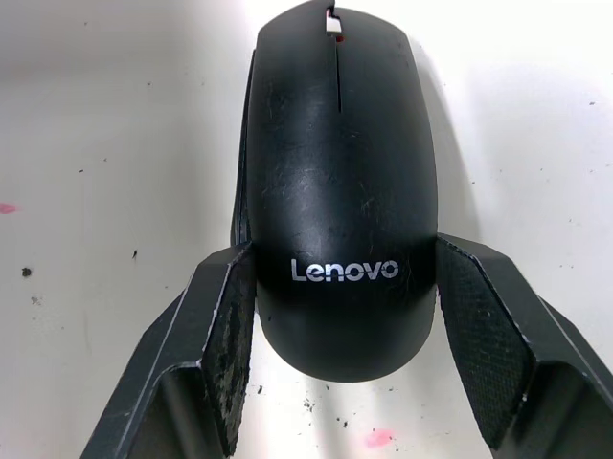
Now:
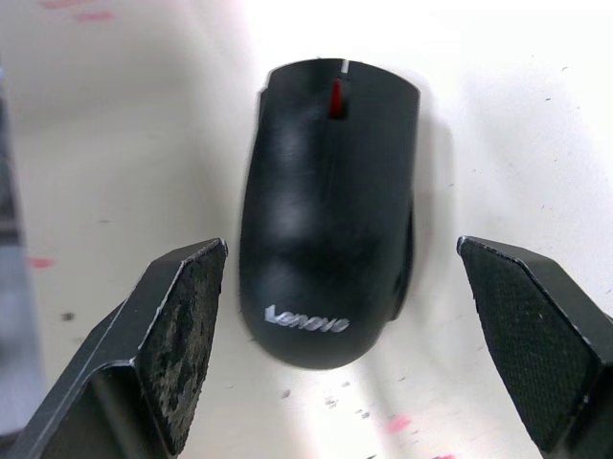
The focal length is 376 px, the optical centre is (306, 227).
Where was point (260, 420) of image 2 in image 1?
hidden
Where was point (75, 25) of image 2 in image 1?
out of view
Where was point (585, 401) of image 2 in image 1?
on the gripper
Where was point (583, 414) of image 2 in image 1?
on the gripper
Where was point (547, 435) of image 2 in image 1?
on the gripper
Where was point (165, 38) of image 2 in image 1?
out of view
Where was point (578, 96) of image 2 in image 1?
out of view
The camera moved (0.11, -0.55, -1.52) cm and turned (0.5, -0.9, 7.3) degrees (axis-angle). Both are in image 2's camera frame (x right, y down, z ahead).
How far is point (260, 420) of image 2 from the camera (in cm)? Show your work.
In image 1: hidden, so can't triangulate
Estimated depth ≈ 13.7 cm
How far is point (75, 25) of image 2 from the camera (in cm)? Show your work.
In image 1: out of view, so can't triangulate
Estimated depth ≈ 15.7 cm
